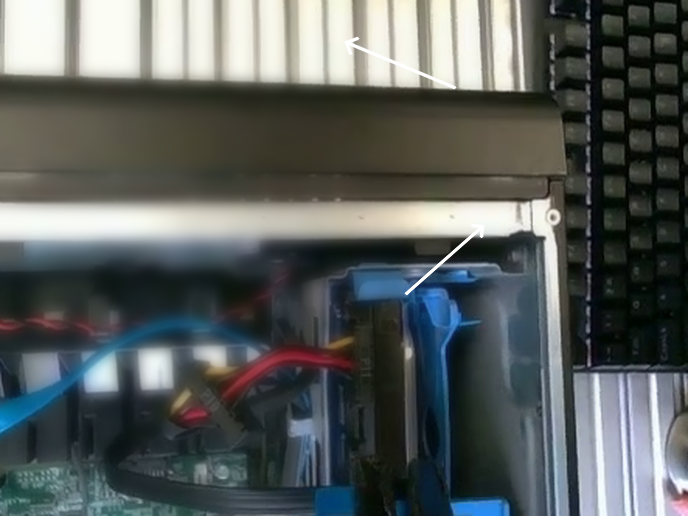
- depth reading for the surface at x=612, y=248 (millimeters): 343
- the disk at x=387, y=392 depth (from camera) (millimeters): 196
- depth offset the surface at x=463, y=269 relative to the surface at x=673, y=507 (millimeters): -161
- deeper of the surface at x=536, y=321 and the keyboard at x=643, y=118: keyboard at x=643, y=118
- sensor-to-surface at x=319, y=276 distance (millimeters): 219
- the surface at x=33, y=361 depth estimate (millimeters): 226
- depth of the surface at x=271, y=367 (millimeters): 162
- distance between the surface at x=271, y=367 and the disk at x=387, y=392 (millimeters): 49
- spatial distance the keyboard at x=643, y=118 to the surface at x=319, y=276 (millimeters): 245
